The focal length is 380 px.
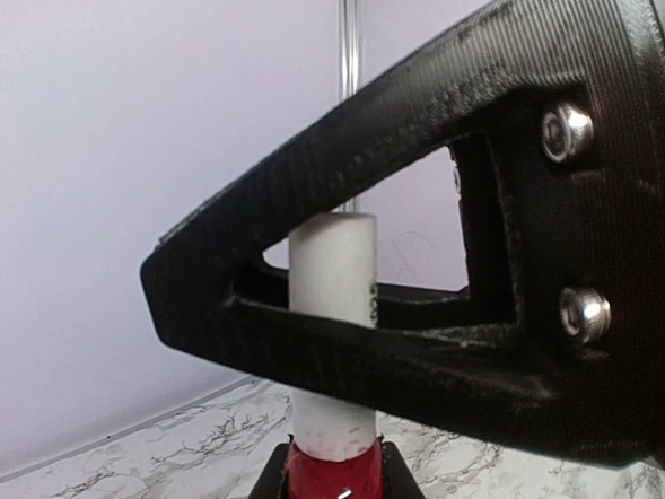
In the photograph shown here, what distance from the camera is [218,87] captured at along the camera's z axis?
541 mm

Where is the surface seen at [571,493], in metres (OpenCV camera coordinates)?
(0.318, 0.320, 0.363)

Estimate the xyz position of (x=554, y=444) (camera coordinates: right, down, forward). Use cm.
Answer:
(3.1, 2.6, 4.1)

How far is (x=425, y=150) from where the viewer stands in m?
0.04

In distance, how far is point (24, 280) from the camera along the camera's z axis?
0.39 meters

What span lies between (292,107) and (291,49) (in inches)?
4.33

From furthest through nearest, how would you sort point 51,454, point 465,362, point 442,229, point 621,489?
point 442,229 > point 51,454 > point 621,489 > point 465,362

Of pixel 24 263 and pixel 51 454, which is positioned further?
pixel 51 454

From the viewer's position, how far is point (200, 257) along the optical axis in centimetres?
5.5

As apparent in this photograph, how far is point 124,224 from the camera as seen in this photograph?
0.48m

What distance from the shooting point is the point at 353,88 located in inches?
27.75

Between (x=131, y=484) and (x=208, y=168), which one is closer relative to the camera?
(x=131, y=484)

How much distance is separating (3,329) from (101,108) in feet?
1.07

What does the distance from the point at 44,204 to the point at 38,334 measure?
0.18m

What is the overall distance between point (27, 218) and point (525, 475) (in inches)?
29.28

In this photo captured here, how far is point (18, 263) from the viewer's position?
381 millimetres

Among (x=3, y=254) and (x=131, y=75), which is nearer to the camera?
(x=3, y=254)

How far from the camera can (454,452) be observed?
0.47 metres

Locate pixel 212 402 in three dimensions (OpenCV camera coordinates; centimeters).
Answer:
(-20.2, 25.6, 58.6)

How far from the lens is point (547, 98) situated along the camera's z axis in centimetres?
3.7

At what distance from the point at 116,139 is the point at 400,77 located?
525 millimetres

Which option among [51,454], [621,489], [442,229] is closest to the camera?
[621,489]

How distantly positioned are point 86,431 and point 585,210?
666mm
